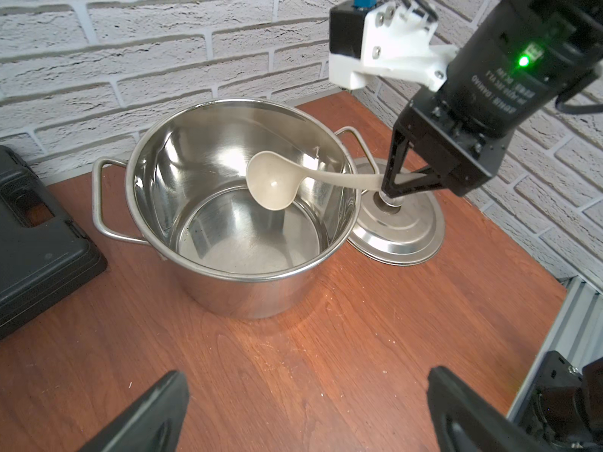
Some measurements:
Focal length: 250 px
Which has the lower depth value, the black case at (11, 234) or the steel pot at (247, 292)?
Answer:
the steel pot
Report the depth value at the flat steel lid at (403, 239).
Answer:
479 millimeters
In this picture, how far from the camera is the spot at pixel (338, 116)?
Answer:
672 millimeters
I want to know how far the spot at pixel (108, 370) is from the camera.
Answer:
318 millimeters
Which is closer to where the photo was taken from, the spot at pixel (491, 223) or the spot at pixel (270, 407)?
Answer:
the spot at pixel (270, 407)
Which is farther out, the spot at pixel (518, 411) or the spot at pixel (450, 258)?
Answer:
the spot at pixel (450, 258)
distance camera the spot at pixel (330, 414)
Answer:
332 millimeters
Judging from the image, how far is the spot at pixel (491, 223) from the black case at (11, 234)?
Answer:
823 millimeters
